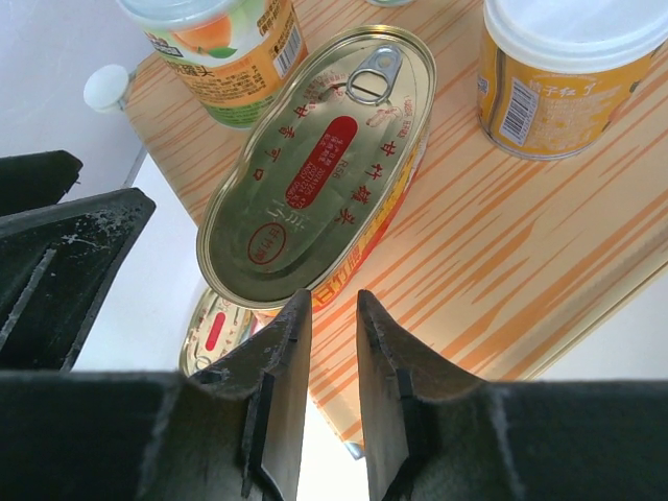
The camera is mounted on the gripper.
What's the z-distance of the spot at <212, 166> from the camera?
About 24.4 centimeters from the camera.

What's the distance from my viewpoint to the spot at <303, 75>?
19.6 centimeters, roughly.

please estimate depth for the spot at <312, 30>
Its depth is about 25.6 centimeters.

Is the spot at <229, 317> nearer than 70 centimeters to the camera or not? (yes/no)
yes

